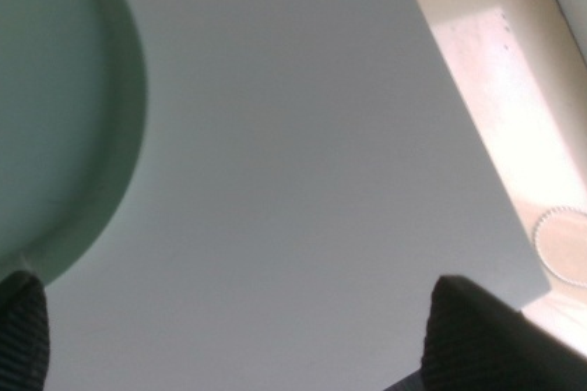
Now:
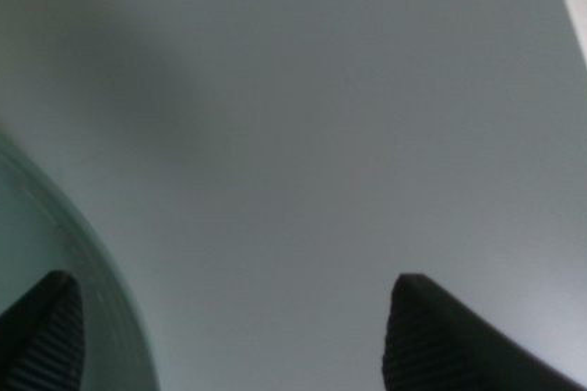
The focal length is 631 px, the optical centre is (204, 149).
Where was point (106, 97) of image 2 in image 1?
out of view
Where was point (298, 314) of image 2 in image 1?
[230, 74]
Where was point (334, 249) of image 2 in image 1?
[248, 32]
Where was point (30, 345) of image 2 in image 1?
on the gripper
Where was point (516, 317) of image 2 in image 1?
[365, 77]
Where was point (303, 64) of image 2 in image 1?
out of view
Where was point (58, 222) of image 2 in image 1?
[87, 14]
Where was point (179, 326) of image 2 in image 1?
[160, 81]
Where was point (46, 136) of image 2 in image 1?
out of view
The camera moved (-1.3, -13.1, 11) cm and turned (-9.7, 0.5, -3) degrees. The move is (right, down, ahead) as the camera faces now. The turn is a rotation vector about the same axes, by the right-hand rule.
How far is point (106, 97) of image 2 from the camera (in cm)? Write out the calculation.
In image 1: out of view, so can't triangulate
Estimated depth ≈ 15.9 cm
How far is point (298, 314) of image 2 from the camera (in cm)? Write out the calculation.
In image 1: (230, 74)
Lens distortion: small
Corrected for the turn = (230, 74) rotated by (9.7, -0.5, 3) degrees = (232, -36)
Parallax in y = -36 - 314 = -350 px
Pixels from centre = -36 - 149 = -185 px
Depth = (focal length × move down - pixels from centre × move ahead) / parallax = (631 × (-13.1) - (-185) × 11) / (-350) = (-8266.1 - (-2035)) / (-350) = -6231.1 / (-350) = 17.8 cm
